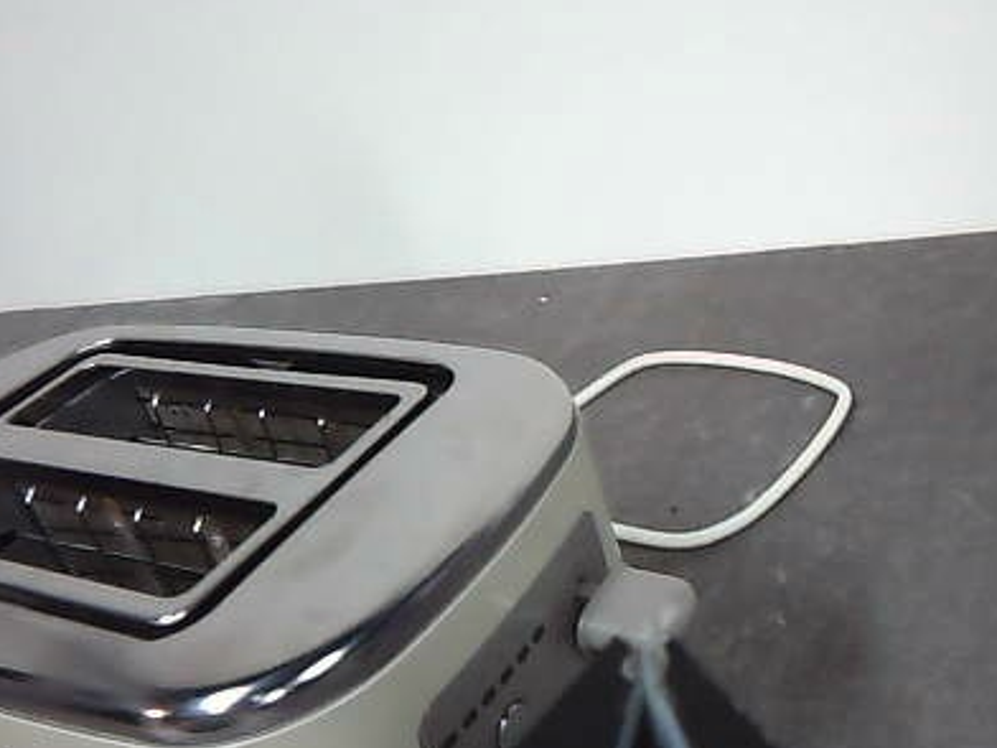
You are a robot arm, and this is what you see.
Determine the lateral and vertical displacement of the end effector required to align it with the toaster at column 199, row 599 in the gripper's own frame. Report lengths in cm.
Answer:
10.7 centimetres left; 6.0 centimetres down
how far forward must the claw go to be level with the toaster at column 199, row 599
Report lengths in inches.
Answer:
About 4.7 inches
